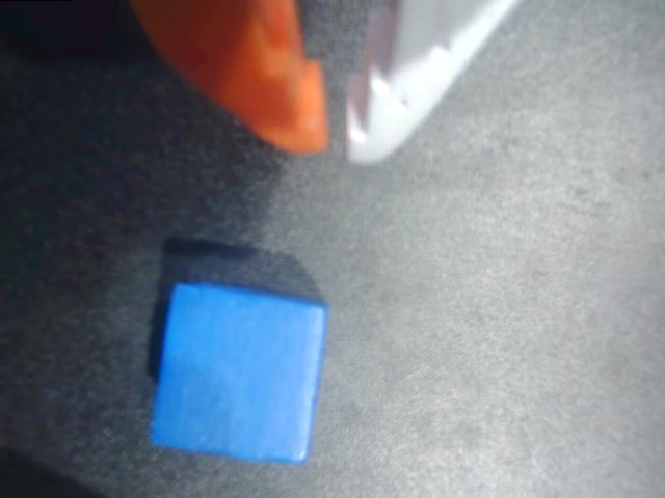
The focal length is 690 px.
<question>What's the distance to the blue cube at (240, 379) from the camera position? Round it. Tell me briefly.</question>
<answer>Maybe 5 inches.</answer>
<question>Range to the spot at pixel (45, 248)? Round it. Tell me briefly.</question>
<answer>6 inches or so.</answer>
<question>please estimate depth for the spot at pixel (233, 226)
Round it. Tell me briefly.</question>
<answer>Depth: 6 inches.</answer>
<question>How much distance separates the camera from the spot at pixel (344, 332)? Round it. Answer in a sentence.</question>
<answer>It's 6 inches away.</answer>
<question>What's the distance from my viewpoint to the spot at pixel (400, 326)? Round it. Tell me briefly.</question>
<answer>Maybe 6 inches.</answer>
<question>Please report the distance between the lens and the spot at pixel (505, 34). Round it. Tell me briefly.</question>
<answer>7 inches, roughly.</answer>
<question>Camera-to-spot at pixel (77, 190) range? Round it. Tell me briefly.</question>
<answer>6 inches.</answer>
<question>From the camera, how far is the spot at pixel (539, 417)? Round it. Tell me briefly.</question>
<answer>Approximately 6 inches.</answer>
